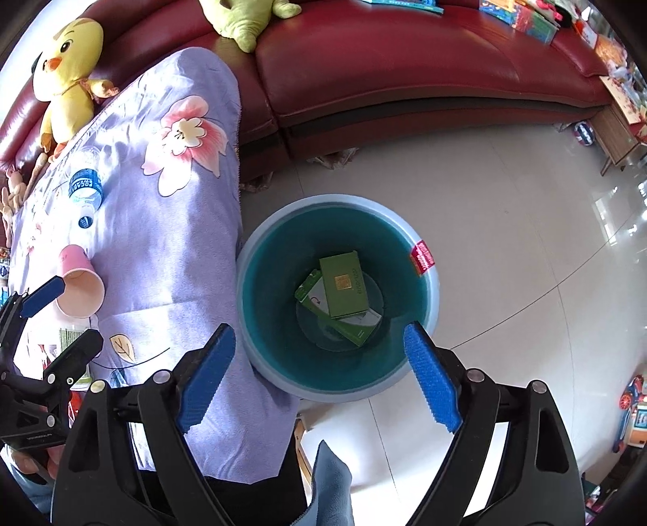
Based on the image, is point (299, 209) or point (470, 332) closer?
point (299, 209)

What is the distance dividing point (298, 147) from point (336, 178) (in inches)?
8.10

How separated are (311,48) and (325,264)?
47.1 cm

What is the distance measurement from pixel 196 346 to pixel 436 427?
71.4 centimetres

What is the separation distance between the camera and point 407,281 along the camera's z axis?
1.037ft

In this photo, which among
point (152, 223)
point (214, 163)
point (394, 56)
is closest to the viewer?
point (152, 223)

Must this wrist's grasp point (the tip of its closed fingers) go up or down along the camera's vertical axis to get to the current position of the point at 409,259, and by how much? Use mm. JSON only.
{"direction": "up", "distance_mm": 39}

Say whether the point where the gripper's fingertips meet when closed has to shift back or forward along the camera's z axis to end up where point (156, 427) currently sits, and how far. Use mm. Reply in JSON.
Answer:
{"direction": "back", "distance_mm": 83}

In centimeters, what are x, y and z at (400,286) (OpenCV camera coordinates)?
(12.0, 3.7, 35.3)

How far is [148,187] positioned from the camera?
0.811ft

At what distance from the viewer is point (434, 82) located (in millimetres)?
420

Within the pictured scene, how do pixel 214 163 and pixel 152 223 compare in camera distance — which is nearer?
pixel 152 223

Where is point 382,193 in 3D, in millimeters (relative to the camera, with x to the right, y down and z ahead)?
(198, -211, 740)

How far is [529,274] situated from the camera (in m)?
0.616

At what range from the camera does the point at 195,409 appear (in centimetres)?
6.9

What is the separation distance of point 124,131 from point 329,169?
0.620 metres

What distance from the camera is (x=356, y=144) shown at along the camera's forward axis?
635mm

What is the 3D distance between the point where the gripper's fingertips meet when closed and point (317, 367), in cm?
23.9

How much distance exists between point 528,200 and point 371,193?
634mm

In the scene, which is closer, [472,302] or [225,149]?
[225,149]

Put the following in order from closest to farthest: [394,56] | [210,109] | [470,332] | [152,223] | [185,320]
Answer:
[185,320] < [152,223] < [210,109] < [394,56] < [470,332]

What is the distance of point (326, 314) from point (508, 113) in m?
0.868

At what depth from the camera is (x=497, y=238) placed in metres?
0.661

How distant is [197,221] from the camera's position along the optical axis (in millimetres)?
220

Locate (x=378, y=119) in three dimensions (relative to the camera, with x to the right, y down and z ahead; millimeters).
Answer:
(148, -355, 540)

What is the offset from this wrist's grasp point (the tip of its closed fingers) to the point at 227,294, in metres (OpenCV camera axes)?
(-0.086, -0.005, 0.088)

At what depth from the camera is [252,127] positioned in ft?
1.433
